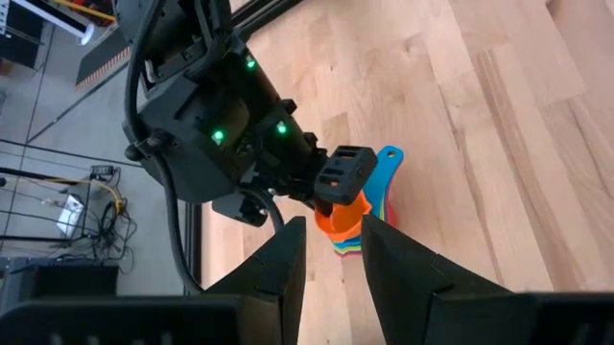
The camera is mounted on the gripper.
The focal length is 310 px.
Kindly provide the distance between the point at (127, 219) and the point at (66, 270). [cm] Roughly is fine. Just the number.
53

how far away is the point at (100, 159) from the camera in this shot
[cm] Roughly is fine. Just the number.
300

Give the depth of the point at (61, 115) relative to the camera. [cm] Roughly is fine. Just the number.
384

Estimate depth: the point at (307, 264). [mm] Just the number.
473

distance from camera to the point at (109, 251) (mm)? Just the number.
2582

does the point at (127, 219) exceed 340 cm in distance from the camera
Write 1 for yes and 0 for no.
0

